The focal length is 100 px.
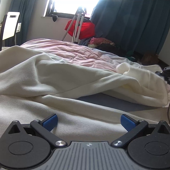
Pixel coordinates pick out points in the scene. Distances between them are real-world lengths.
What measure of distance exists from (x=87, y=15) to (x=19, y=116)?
1.703 meters

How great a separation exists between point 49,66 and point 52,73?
1.9 centimetres

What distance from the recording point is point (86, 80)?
22.3 cm

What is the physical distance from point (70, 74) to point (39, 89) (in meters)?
0.078

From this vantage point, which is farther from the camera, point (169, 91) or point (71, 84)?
point (169, 91)

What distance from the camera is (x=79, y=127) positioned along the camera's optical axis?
14.1cm

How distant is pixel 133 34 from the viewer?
1371mm

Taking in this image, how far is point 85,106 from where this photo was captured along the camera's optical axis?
0.169 metres

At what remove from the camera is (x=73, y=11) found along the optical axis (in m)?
1.342

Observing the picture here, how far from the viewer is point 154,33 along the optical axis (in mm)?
1291

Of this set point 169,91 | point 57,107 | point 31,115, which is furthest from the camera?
point 169,91

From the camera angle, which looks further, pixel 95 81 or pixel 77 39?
pixel 77 39

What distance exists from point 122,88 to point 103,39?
129.1 cm

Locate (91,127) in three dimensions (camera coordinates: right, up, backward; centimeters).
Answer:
(0.9, -6.7, -14.4)

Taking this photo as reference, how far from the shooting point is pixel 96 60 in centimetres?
47.9

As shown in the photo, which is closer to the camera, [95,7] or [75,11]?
[95,7]

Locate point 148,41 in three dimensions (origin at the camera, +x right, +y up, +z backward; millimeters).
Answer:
(1173, 843, -1414)

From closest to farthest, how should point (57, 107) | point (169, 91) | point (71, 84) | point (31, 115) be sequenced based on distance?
point (31, 115), point (57, 107), point (71, 84), point (169, 91)

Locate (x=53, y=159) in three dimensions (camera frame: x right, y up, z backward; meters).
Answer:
(-0.019, -0.043, -0.042)

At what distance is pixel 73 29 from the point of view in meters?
1.113

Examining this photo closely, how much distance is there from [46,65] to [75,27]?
3.112 ft

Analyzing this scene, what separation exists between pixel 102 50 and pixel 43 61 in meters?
0.971

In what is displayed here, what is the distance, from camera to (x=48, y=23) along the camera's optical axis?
53.13 inches
